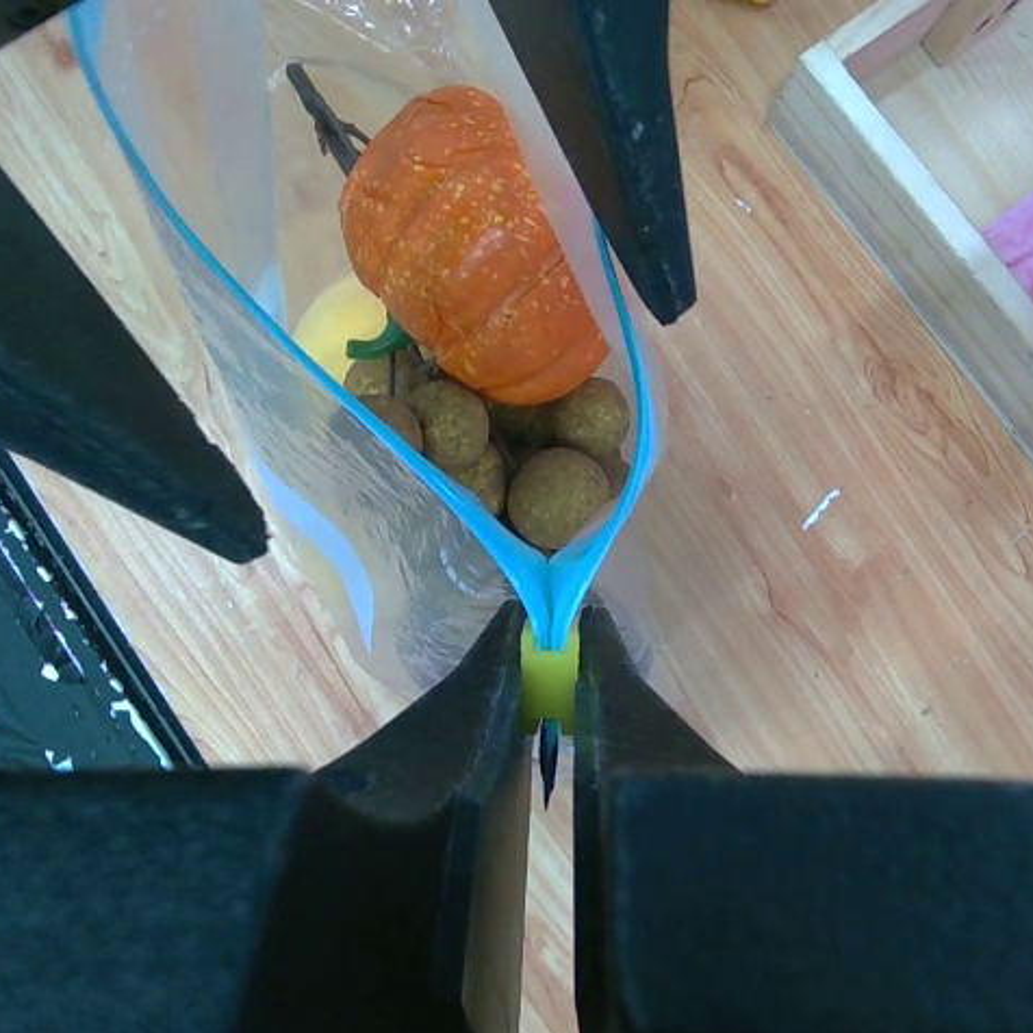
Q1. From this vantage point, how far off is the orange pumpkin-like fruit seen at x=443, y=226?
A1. 0.174 meters

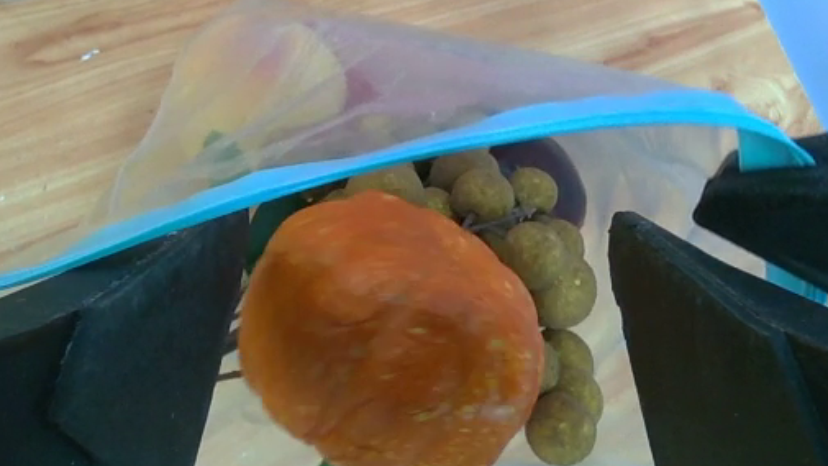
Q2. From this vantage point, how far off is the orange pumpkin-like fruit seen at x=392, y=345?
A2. 0.136 meters

